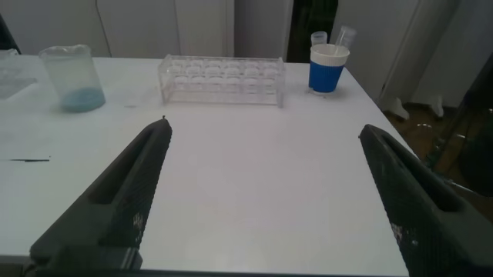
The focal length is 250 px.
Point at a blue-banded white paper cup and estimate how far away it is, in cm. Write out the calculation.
Position in the image: (329, 55)
Edges: (325, 93), (331, 44)
Span in pixels = sqrt((331 - 325)^2 + (93 - 44)^2) = 49 px
Real span ≈ 9.7 cm
Distance from the camera = focal length * real span / span in pixels = 250 * 9.7 / 49 = 49.5 cm
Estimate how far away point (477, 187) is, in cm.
125.3
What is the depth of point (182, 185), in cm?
33.4
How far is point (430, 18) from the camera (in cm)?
140.0
